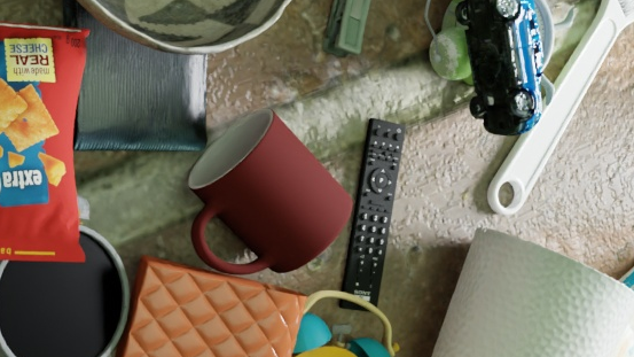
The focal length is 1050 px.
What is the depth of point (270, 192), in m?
0.65
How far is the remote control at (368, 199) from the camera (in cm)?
77.0
